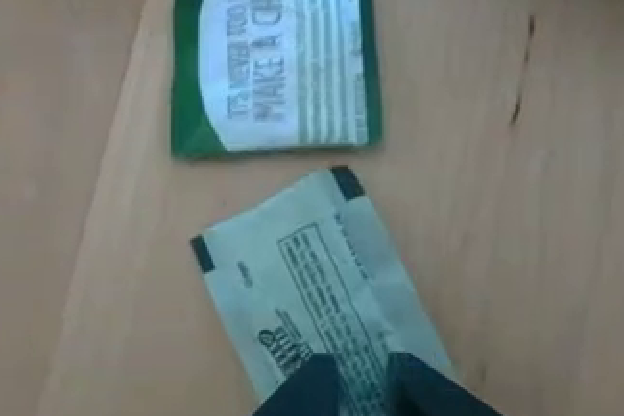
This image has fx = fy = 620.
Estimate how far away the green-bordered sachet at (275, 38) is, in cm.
11.8
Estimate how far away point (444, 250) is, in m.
0.113
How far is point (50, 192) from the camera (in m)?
0.122
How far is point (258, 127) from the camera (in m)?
0.117
